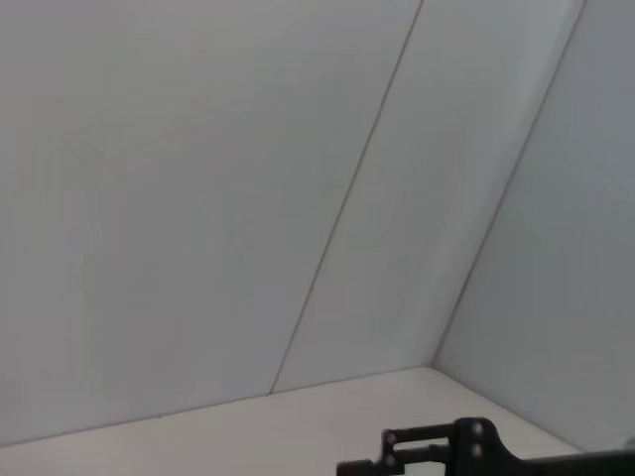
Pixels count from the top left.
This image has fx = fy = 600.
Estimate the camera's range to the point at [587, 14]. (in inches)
Around 31.9in.
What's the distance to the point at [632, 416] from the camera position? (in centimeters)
The depth is 73.7cm.
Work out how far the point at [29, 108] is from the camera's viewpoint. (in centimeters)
Looks like 30.4cm.
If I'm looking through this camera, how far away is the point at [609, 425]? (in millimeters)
Its depth is about 751mm.
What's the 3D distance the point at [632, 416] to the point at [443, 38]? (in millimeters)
Around 510mm.
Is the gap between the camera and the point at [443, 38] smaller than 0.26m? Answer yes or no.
No.
